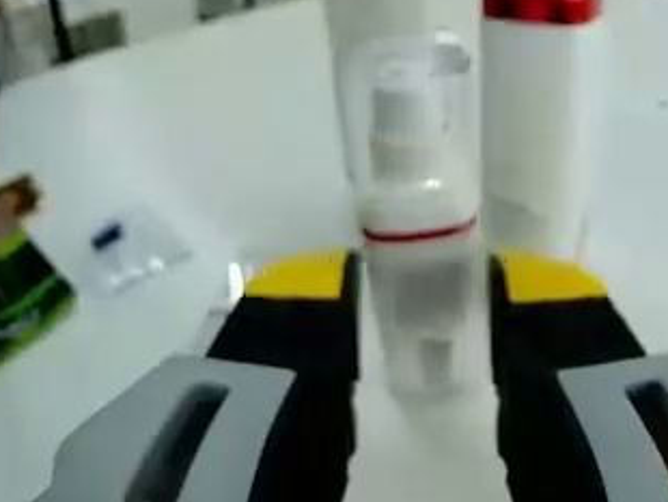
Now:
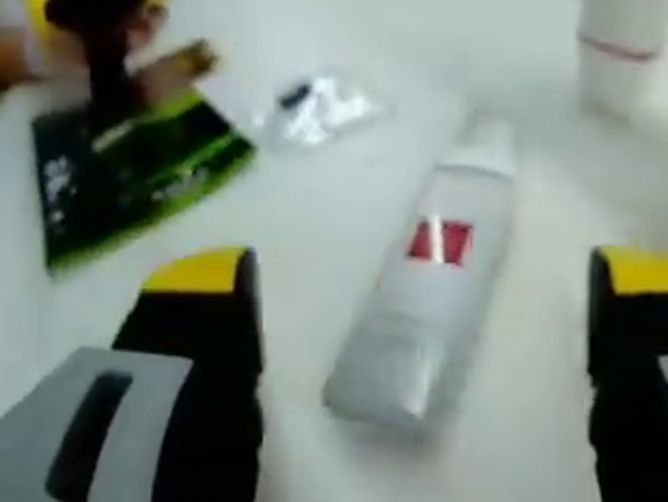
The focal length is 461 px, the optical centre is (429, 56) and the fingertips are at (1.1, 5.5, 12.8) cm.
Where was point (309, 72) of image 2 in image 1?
[124, 208]
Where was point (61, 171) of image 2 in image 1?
out of view
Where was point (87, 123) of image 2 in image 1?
out of view
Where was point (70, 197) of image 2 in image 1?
out of view
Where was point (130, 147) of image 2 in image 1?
out of view
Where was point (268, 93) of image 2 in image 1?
[86, 232]
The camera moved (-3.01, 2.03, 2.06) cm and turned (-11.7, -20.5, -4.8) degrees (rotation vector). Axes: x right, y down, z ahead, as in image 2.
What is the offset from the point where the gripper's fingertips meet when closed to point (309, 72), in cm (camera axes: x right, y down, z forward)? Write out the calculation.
Same point in image 1: (124, 208)
Lens distortion: too large to triangulate
Estimated depth ≈ 26.9 cm
Right of the camera ≈ -7.2 cm
Down from the camera ≈ 1.0 cm
From the fingertips = (right, down, depth) − fingertips = (-7.2, 1.0, 26.9) − (1.1, 5.5, 12.8) = (-8.3, -4.5, 14.1) cm
Between the fingers? no
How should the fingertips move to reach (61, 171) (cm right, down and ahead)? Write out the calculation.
Same point in image 1: out of view, so can't triangulate
Estimated depth ≈ 18.2 cm
Right of the camera ≈ -19.7 cm
Down from the camera ≈ 6.2 cm
From the fingertips = (right, down, depth) − fingertips = (-19.7, 6.2, 18.2) − (1.1, 5.5, 12.8) = (-20.8, 0.7, 5.4) cm
Between the fingers? no
